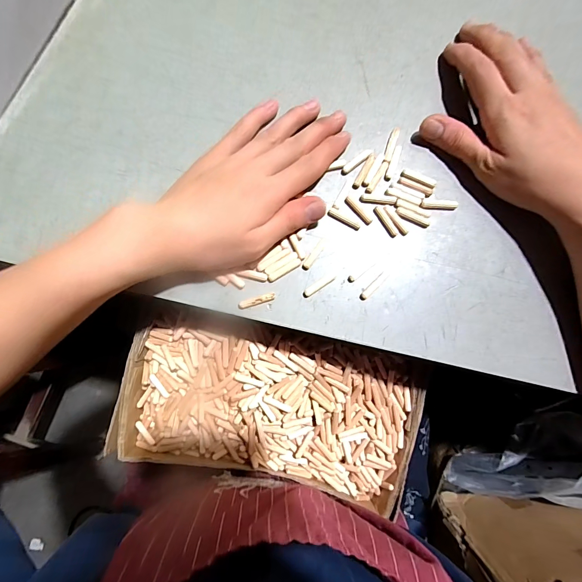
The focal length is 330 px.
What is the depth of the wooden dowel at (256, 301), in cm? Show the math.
Opposite edges: (238, 306), (275, 295)
Real size ≈ 3.1 cm
Apparent size = √((275 − 238)² + (306 − 295)²) = 39 px
Distance from the camera = focal length × real size / apparent size = 330 × 3.1 / 39 = 26.2 cm
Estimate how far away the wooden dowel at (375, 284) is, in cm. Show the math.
Opposite edges: (386, 272), (360, 299)
Real size ≈ 3.0 cm
Apparent size = √((386 − 360)² + (299 − 272)²) = 37 px
Distance from the camera = focal length × real size / apparent size = 330 × 3.0 / 37 = 26.8 cm
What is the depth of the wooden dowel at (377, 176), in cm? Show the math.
Opposite edges: (387, 162), (367, 193)
Real size ≈ 3.1 cm
Apparent size = √((387 − 367)² + (193 − 162)²) = 37 px
Distance from the camera = focal length × real size / apparent size = 330 × 3.1 / 37 = 27.6 cm
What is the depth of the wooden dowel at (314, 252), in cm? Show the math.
Opposite edges: (324, 240), (303, 269)
Real size ≈ 3.0 cm
Apparent size = √((324 − 303)² + (269 − 240)²) = 36 px
Distance from the camera = focal length × real size / apparent size = 330 × 3.0 / 36 = 27.5 cm
